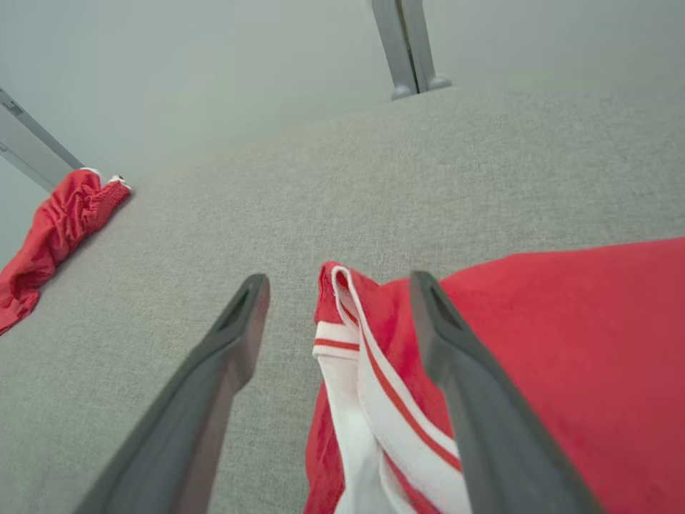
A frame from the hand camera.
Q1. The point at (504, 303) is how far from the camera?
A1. 16.8 cm

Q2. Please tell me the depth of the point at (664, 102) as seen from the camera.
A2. 24.5 cm

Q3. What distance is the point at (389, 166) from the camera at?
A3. 30.4 cm

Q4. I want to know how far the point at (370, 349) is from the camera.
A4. 15.2 cm

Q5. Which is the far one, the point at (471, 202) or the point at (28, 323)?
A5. The point at (28, 323)

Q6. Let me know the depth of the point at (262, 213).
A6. 33.0 cm

